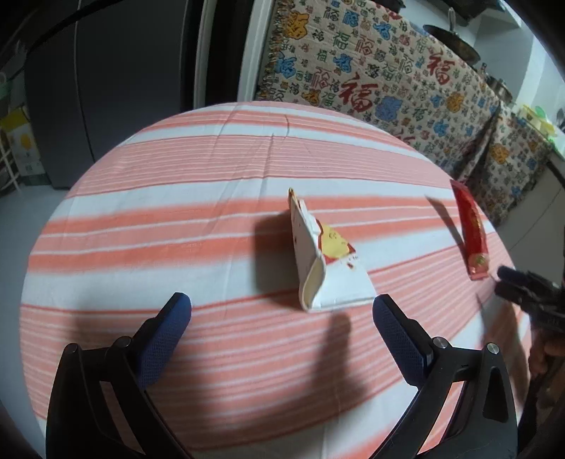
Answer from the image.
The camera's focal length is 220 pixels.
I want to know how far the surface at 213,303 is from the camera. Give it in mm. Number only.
112

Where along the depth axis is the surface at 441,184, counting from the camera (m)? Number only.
0.296

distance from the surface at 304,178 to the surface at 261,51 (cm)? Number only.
48.0

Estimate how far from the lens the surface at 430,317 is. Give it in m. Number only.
0.133

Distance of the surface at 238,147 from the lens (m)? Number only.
0.213

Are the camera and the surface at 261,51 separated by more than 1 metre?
no

